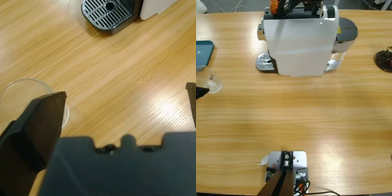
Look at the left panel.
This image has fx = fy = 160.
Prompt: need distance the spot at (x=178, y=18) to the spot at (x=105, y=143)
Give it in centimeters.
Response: 30.6

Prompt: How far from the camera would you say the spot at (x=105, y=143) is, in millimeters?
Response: 275

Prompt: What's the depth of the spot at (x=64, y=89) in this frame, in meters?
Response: 0.302

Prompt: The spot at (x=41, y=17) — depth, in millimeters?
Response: 339

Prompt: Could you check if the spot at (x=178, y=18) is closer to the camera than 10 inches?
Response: No

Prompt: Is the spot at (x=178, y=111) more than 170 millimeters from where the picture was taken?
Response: Yes

